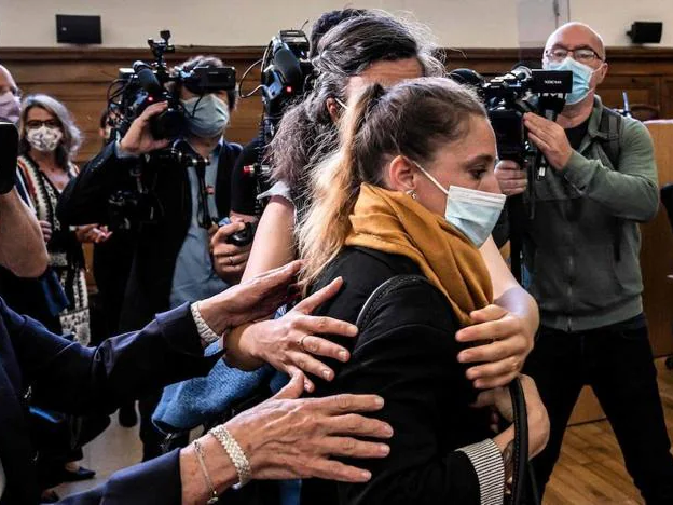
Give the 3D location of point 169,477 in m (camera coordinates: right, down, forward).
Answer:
(-0.20, 0.27, 1.00)

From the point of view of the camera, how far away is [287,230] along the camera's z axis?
4.86 feet

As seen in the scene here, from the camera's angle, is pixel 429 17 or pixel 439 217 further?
pixel 429 17

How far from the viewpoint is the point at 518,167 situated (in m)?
2.09

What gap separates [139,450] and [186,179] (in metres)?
1.36

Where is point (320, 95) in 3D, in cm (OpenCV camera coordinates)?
(-3, -30, 154)

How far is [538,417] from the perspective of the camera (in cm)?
123

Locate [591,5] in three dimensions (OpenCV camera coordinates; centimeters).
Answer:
(230, -222, 729)

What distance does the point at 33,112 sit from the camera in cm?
328

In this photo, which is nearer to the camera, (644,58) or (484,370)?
(484,370)

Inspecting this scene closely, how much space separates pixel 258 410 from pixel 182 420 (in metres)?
0.34

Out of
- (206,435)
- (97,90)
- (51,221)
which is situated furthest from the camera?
(97,90)

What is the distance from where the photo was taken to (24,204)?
1999 millimetres

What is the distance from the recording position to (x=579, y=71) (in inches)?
91.3

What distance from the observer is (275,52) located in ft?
5.90

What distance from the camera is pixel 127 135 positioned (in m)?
2.54

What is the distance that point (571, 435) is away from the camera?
11.4 feet

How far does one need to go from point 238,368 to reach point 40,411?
319mm

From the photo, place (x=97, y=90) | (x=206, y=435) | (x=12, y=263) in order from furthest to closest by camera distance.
(x=97, y=90)
(x=12, y=263)
(x=206, y=435)

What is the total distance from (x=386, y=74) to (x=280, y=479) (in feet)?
2.57

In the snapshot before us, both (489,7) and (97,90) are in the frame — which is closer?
(97,90)

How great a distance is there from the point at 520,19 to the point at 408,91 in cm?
620

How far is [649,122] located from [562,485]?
230 centimetres
